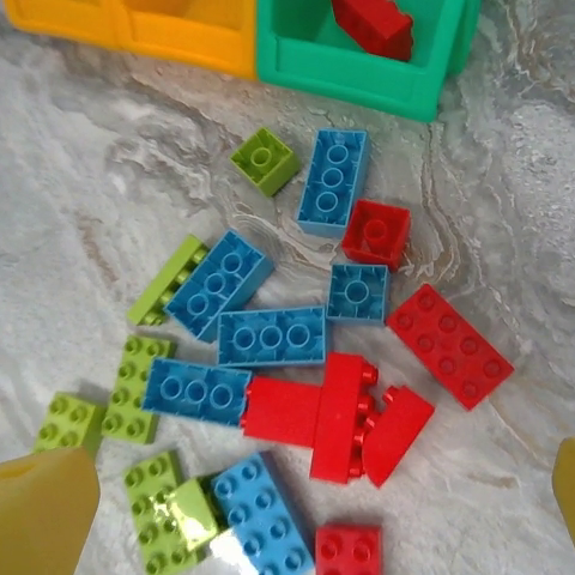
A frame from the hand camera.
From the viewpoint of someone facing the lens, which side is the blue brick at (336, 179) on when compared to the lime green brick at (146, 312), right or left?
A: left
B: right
A
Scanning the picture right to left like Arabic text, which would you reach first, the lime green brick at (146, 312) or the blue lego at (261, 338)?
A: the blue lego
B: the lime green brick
A
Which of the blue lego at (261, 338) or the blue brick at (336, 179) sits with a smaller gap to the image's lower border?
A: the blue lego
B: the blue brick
A
